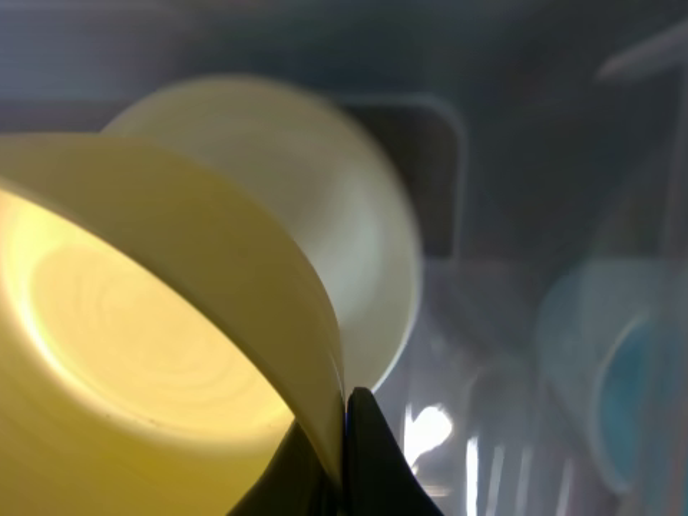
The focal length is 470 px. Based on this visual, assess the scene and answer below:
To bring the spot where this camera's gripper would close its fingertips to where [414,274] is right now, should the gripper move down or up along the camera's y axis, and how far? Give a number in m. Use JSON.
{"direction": "up", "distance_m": 0.027}

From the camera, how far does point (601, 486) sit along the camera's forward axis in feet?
0.696

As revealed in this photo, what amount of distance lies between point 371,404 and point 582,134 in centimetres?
16.1

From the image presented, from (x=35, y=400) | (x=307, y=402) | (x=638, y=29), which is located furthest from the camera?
(x=638, y=29)

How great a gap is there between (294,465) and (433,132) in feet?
0.529

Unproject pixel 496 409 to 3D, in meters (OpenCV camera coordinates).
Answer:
(0.069, 0.068, 0.211)

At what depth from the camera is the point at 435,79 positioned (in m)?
0.194

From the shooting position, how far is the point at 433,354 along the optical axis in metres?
0.210

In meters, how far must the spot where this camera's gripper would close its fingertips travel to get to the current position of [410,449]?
0.138

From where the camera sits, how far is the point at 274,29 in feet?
0.644

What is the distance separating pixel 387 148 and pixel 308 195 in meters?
0.040

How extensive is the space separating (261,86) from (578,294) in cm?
16.2

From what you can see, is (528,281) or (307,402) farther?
(528,281)

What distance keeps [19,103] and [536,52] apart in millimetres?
230

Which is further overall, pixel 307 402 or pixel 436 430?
pixel 436 430

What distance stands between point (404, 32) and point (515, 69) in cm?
4.8

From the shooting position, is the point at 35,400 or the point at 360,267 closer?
the point at 35,400

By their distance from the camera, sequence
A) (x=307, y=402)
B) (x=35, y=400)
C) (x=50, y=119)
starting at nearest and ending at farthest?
(x=307, y=402), (x=35, y=400), (x=50, y=119)

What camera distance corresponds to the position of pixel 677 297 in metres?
0.197

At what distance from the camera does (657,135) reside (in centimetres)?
18.9

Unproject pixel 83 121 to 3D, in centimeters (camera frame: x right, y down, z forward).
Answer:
(-11.9, -6.2, 20.8)

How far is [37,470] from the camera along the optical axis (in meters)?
0.123

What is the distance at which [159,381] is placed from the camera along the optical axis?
0.424ft

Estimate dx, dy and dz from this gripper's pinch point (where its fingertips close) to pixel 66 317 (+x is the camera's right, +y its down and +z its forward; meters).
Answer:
(-0.074, -0.018, 0.030)

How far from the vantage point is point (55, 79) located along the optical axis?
20.8cm

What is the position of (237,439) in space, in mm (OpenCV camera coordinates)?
(-31, 52, 133)

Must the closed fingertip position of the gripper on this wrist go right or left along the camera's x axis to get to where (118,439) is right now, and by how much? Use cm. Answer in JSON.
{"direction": "left", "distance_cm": 6.4}
